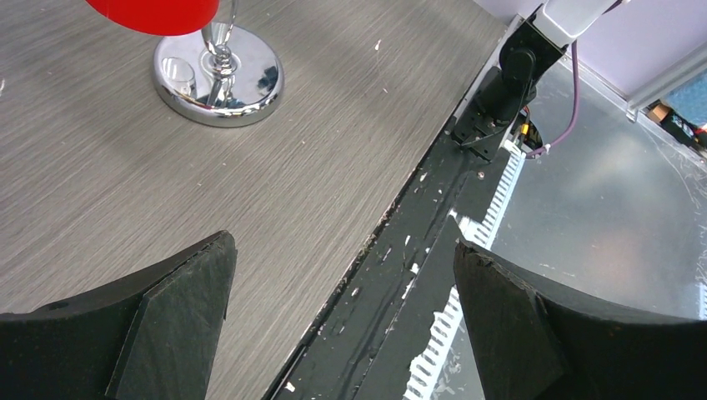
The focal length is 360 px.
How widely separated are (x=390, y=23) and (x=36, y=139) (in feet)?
1.613

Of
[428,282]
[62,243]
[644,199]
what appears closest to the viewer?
[62,243]

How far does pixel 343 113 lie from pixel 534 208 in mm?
298

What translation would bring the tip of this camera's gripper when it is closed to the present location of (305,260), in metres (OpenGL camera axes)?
(-0.046, -0.043, -0.220)

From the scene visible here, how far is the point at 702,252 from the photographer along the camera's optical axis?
59.0 centimetres

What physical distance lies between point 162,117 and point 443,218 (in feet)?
1.125

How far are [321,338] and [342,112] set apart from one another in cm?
27.8

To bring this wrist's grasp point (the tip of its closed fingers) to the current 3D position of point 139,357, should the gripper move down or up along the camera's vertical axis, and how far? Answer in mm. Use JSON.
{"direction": "down", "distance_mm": 17}

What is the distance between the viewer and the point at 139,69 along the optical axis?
0.400 m

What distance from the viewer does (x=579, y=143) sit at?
60.9 cm

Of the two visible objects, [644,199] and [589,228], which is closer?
[589,228]

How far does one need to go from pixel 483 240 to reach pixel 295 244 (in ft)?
0.778

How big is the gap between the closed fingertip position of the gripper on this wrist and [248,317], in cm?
22.1

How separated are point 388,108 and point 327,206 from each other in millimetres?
181

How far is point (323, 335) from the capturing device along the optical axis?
344mm

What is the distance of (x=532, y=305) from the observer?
0.086m

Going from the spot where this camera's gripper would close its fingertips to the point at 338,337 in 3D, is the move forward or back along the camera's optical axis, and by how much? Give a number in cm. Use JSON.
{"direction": "forward", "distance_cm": 19.8}

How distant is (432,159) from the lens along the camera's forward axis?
484mm

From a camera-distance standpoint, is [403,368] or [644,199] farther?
[644,199]

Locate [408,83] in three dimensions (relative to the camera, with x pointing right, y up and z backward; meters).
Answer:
(0.081, 0.174, -0.535)

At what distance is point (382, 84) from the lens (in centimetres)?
51.5

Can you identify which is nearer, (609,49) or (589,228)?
(589,228)

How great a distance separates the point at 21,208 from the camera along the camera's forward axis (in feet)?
1.006

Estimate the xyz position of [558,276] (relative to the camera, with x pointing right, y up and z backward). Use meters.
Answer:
(0.268, -0.099, -0.468)

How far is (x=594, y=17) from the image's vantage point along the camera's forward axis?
15.61 inches

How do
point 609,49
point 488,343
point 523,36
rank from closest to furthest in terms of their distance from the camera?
point 488,343
point 523,36
point 609,49

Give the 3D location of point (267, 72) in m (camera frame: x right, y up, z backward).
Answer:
(-0.104, 0.154, -0.432)
